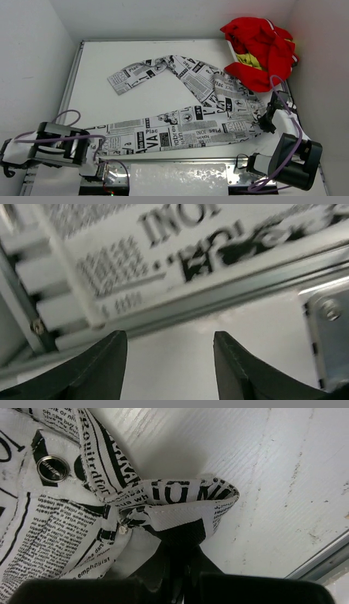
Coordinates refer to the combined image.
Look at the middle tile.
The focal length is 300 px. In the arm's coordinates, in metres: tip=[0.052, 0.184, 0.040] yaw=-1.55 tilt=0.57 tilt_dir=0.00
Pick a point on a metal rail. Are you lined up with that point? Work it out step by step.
Metal rail: at (187, 301)
Going straight down, the gripper lands at: (171, 308)
Error right in the picture ≈ 0.010 m
Error up in the picture ≈ 0.005 m
Picture right, in the arm's axes = (cos(yaw), sin(yaw)) = (cos(-1.55), sin(-1.55)) = (0.021, -1.000)
Picture up, in the arm's axes = (-sin(yaw), cos(yaw)) = (1.000, 0.021)
Move = error right · picture right + error up · picture up = 0.010 · (0.021, -1.000) + 0.005 · (1.000, 0.021) = (0.005, -0.010) m
New position = tip + move = (0.052, 0.184) + (0.005, -0.010) = (0.057, 0.174) m
Length of the move = √(0.005² + (-0.010)²) = 0.011 m
Lined up (within 0.02 m)? 0.011 < 0.02, so yes
